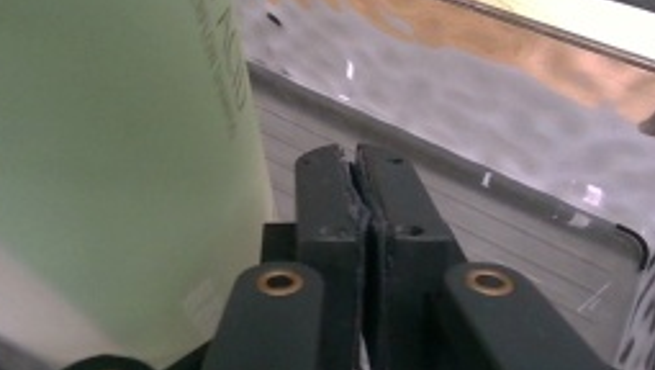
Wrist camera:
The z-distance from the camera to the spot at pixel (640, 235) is 206 millimetres.
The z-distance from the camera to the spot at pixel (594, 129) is 183 millimetres.
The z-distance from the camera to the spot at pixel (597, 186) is 201 millimetres.
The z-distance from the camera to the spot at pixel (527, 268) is 203 millimetres.
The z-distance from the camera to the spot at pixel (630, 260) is 204 millimetres.
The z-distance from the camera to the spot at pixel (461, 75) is 194 millimetres.
